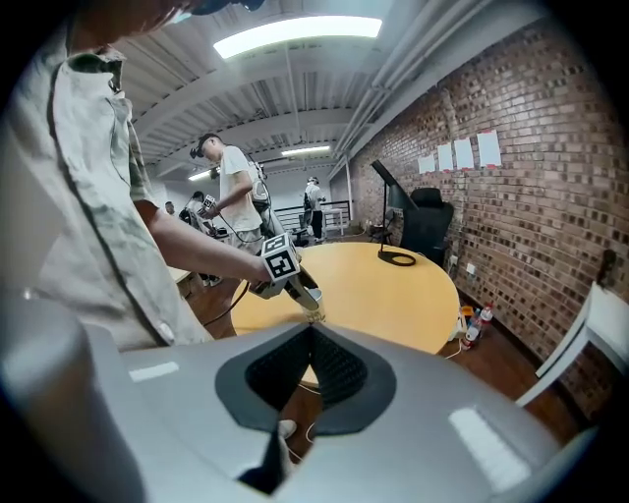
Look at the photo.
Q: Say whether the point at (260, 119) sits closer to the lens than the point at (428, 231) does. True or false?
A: False.
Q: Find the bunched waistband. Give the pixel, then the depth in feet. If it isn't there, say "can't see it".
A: can't see it
